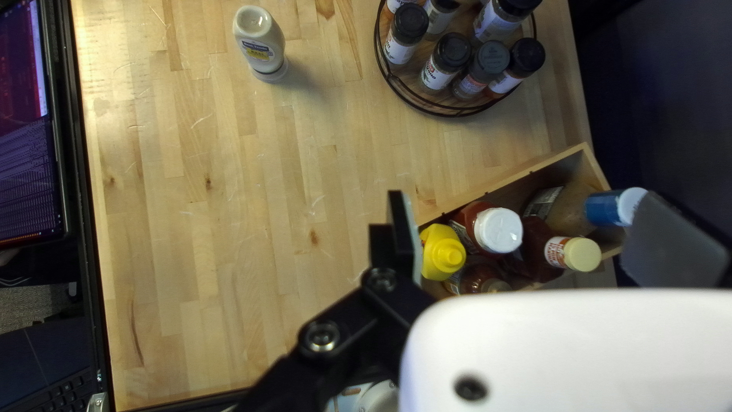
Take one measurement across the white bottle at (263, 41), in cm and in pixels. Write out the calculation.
Actual size ~ 5.8 cm
Edges: (242, 52), (282, 32)
Apparent size = sqrt((282 - 242)**2 + (52 - 32)**2) = 45 px
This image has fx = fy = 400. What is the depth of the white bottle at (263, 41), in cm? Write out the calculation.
Depth = focal length * actual size / apparent size = 400 * 5.8 / 45 = 51.6 cm
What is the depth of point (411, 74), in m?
0.598
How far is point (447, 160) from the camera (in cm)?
62.0
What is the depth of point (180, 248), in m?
0.578
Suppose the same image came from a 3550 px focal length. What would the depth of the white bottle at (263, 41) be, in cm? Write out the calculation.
Depth = focal length * actual size / apparent size = 3550 * 5.8 / 45 = 457.6 cm
